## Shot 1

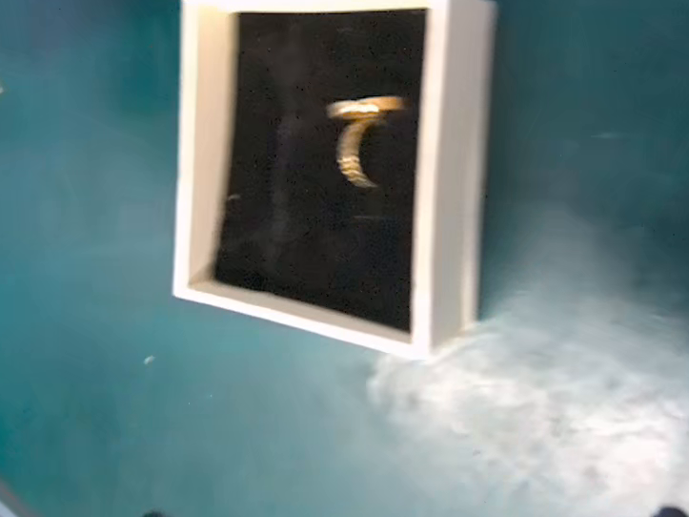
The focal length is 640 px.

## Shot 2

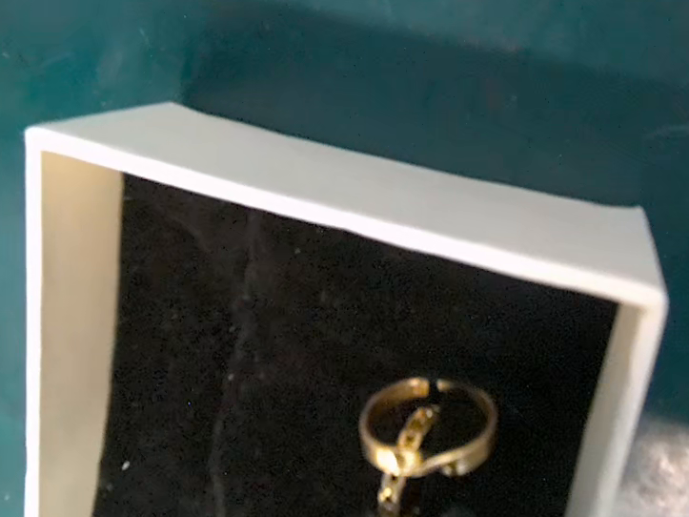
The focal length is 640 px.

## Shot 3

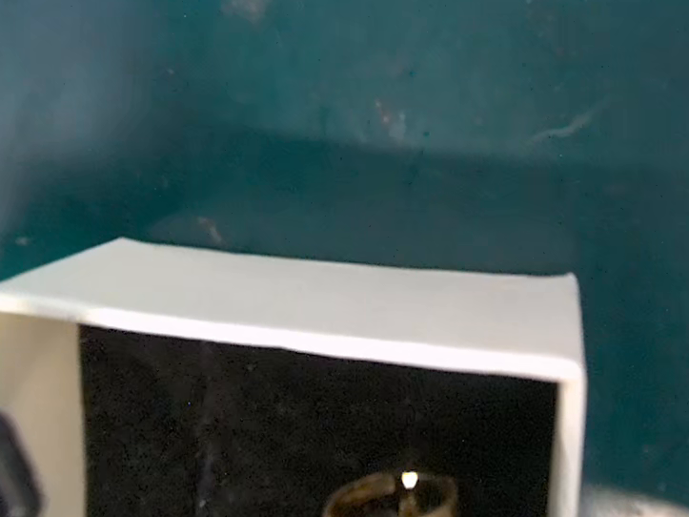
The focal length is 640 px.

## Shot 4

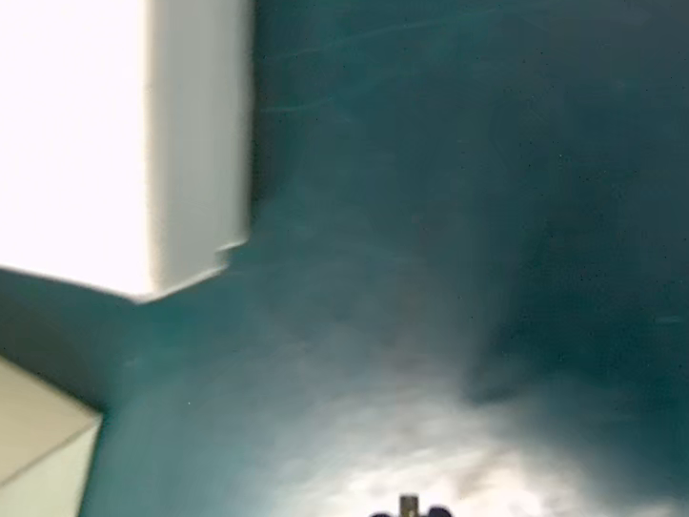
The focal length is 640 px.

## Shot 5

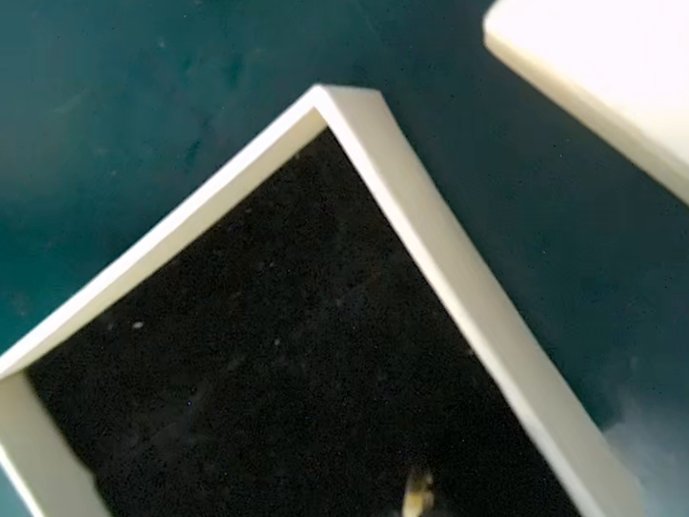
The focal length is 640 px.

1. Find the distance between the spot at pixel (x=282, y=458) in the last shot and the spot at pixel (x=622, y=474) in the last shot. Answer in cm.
6.6 centimetres
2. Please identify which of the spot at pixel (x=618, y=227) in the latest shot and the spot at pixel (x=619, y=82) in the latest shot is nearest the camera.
the spot at pixel (x=619, y=82) in the latest shot
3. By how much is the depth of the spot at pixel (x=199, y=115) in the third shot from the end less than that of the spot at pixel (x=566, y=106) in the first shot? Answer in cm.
4.4 centimetres
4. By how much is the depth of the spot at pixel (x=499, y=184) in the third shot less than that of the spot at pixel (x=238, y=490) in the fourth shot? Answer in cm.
4.4 centimetres
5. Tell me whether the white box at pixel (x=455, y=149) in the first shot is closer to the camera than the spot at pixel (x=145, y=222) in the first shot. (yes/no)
yes
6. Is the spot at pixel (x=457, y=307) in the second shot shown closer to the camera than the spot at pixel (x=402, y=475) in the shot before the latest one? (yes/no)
yes
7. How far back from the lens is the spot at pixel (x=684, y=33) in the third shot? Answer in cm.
9.0 centimetres
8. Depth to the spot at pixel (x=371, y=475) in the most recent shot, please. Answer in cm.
12.7 centimetres
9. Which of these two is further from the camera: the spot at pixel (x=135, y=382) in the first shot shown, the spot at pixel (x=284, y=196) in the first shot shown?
the spot at pixel (x=135, y=382) in the first shot shown
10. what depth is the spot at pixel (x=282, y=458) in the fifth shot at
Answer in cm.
12.9 centimetres
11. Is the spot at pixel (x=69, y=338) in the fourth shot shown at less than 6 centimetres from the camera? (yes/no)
no
